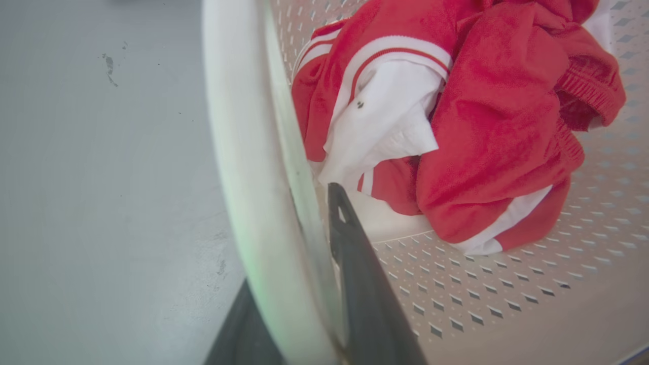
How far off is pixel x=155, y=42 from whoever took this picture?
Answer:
About 34.5 centimeters.
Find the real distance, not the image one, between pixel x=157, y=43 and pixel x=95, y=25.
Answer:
About 9.0 centimeters.
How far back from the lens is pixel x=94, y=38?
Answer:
About 33.1 centimeters.
